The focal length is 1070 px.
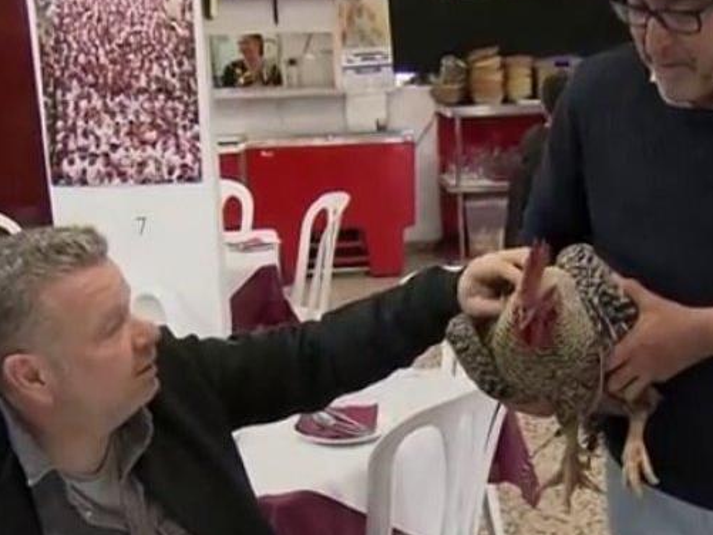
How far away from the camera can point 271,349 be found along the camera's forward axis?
140cm

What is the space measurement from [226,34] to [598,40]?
2236 millimetres

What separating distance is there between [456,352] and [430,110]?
18.0 feet

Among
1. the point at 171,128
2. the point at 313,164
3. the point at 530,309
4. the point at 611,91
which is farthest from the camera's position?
the point at 313,164

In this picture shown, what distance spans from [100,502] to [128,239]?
187 centimetres

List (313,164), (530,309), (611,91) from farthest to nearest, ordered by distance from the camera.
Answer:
1. (313,164)
2. (611,91)
3. (530,309)

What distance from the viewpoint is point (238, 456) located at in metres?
1.34

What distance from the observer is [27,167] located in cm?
628

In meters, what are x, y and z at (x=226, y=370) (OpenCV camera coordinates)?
(-0.16, 0.13, 1.37)

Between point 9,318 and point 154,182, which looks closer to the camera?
point 9,318

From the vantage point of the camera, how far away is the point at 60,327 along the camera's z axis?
46.2 inches

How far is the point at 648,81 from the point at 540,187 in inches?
9.7

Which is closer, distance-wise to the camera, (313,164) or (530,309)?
(530,309)

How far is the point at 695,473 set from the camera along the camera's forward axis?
4.37ft

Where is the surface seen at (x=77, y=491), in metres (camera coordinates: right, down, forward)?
(-0.31, 0.25, 1.21)

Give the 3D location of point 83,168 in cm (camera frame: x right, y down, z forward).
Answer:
(-73, -26, 298)

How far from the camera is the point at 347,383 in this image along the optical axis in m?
1.42

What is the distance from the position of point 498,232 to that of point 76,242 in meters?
5.25

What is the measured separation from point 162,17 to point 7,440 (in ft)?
6.28

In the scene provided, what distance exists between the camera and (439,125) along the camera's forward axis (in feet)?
21.7

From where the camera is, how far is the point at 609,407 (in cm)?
129

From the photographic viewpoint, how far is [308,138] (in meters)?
6.23

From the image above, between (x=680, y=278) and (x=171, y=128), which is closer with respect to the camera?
(x=680, y=278)
